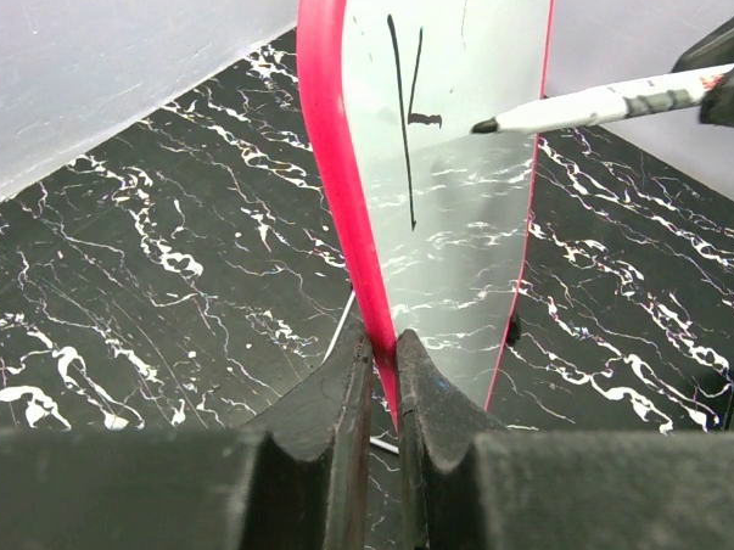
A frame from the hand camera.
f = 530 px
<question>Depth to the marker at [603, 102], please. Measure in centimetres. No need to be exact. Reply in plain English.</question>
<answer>Estimated at 13 cm.</answer>
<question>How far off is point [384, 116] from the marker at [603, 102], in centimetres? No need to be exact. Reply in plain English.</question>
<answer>Around 6 cm.</answer>
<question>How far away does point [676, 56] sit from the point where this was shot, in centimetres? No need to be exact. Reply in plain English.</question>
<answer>I'd estimate 65 cm.</answer>
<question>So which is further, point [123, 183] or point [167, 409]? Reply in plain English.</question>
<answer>It would be point [123, 183].</answer>
